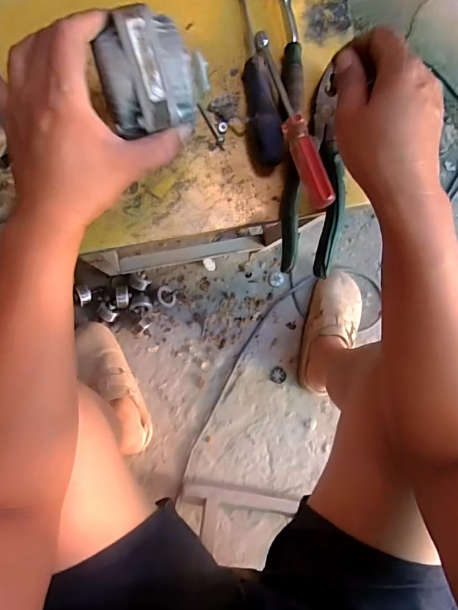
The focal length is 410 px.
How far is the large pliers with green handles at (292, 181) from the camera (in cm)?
39.0
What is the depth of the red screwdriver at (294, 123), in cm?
37.6
